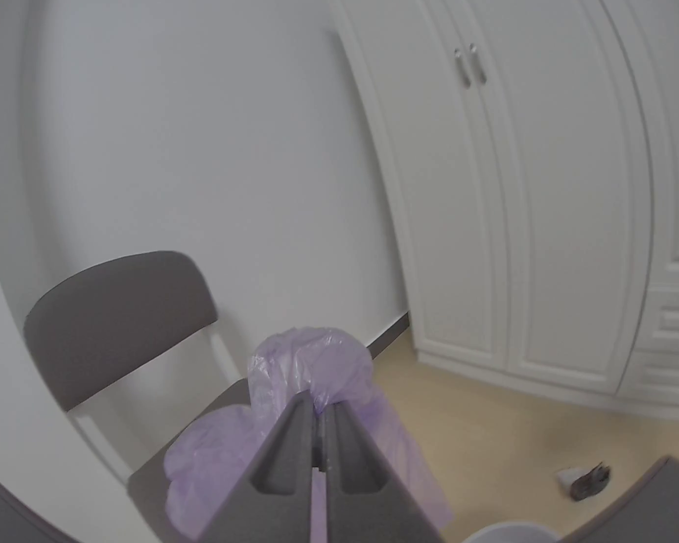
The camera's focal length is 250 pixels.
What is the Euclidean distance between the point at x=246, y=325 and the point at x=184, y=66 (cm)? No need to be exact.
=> About 89 cm.
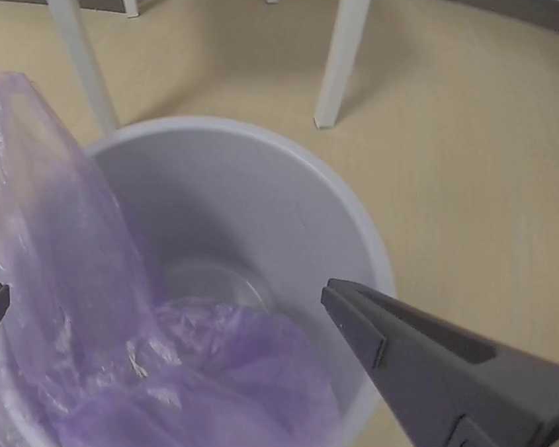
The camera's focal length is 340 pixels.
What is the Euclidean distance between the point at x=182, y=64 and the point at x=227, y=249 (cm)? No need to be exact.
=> About 39 cm.
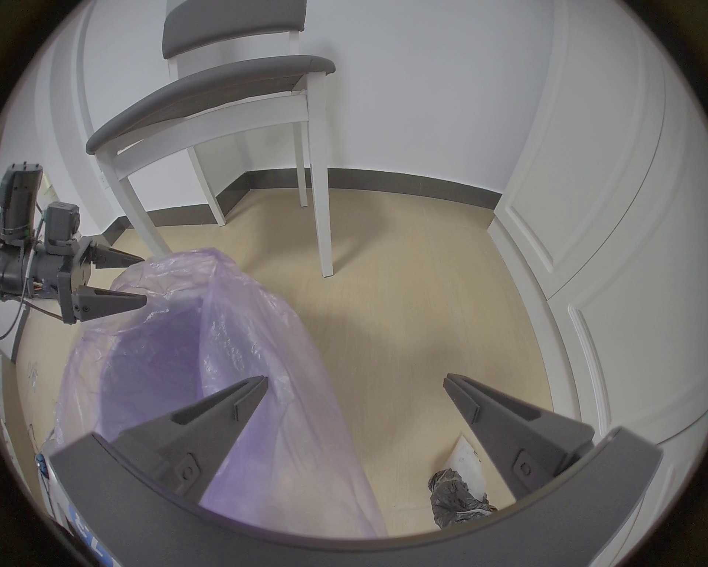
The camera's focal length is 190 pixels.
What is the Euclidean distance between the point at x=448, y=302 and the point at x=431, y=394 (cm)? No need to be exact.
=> About 23 cm.
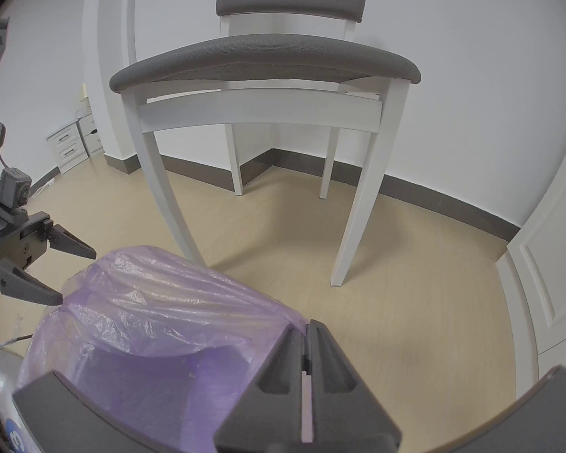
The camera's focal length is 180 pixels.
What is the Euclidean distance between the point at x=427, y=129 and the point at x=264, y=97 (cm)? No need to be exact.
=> About 64 cm.
